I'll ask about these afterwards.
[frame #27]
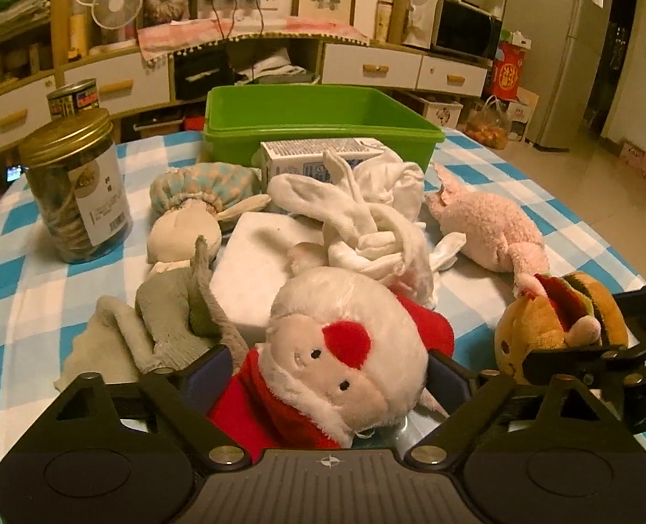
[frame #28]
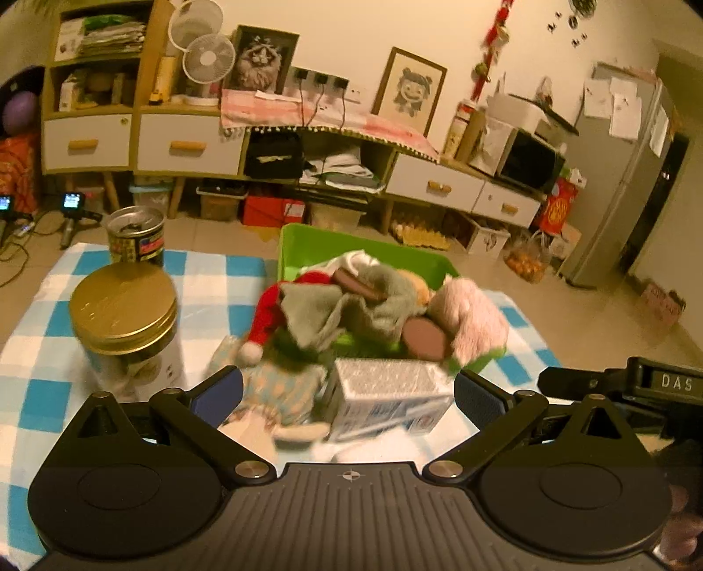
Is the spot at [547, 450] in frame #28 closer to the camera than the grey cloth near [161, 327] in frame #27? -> Yes.
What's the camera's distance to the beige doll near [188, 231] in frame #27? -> 20.7 cm.
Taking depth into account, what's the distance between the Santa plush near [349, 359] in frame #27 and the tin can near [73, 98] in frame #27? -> 30.8 cm.
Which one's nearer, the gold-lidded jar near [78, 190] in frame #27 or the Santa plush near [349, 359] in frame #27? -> The Santa plush.
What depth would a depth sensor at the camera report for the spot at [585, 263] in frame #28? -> 163.3 cm.
